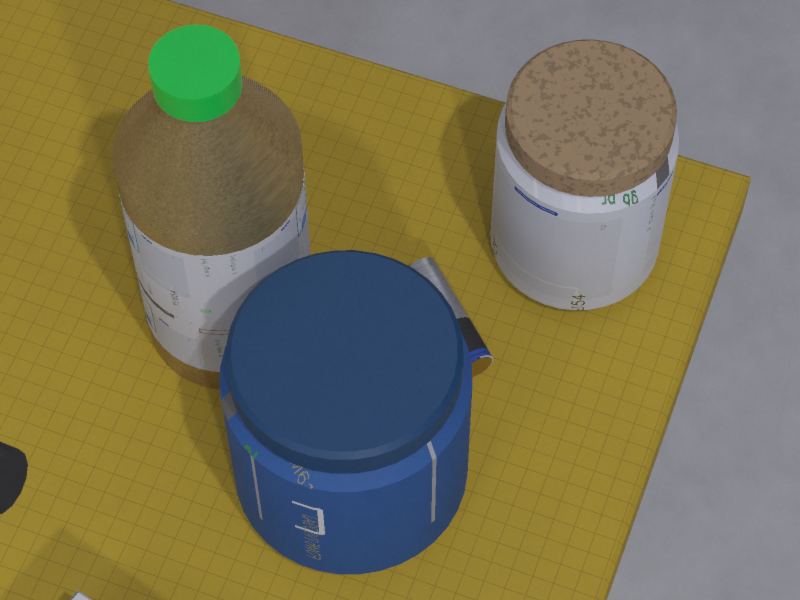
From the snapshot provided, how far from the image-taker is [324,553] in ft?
2.532

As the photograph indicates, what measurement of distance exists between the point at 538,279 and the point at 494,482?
0.266 feet

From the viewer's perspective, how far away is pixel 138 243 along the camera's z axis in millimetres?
760

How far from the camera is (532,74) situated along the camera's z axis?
785mm

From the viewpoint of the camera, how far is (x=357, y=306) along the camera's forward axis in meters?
0.736

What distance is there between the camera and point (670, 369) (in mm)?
835

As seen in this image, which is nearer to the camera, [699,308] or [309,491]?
[309,491]

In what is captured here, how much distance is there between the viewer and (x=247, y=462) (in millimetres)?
741

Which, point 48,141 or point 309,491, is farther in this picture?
point 48,141

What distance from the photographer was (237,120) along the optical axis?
0.714m

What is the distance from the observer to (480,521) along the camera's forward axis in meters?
0.804

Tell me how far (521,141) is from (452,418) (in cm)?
10.8

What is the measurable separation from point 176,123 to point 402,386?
4.56 inches

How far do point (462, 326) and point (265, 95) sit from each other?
141mm

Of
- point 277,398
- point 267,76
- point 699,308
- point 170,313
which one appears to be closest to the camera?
point 277,398

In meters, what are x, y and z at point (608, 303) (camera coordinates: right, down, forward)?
(0.082, 0.001, 0.841)

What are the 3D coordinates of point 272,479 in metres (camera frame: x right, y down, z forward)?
(-0.044, 0.061, 0.733)
